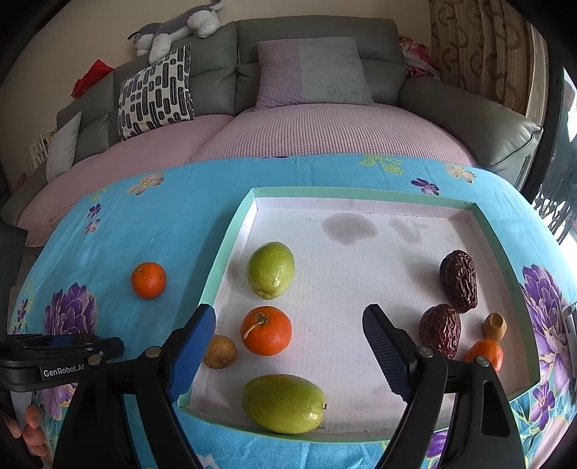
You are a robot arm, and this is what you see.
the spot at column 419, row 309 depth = 16.1 cm.
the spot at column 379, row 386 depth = 12.6 cm.
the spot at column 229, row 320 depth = 17.3 cm.
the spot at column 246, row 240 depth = 23.3 cm.
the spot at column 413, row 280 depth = 18.0 cm.
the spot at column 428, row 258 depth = 19.5 cm.
